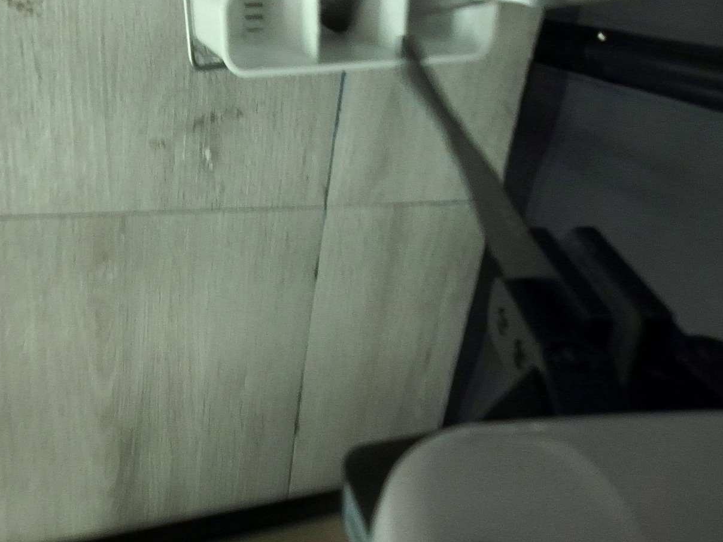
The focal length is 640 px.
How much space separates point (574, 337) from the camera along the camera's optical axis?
12.6 centimetres

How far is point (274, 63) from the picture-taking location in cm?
32.5

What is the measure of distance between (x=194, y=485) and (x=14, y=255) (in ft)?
0.889

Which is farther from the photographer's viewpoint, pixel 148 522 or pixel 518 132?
pixel 518 132

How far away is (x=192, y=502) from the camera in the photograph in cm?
57.7

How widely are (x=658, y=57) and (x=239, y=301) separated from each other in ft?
1.200

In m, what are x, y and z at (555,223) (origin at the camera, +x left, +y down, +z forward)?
(-0.179, -0.044, 0.622)

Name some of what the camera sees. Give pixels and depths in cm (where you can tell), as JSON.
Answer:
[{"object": "long flat metal utensil", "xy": [458, 156]}, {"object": "caddy", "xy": [271, 20], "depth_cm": 33.5}]

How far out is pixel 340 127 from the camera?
468 millimetres

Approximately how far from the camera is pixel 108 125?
1.298 feet

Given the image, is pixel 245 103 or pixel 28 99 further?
pixel 245 103

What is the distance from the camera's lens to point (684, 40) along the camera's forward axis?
1.613 feet

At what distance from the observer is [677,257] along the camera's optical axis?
52.4cm

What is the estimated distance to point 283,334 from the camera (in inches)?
21.00

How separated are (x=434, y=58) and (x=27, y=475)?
17.02 inches

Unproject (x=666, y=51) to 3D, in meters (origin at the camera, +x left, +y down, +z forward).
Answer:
(-0.225, -0.164, 0.503)

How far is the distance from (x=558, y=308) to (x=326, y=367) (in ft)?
1.466

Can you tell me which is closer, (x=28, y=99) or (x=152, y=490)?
(x=28, y=99)
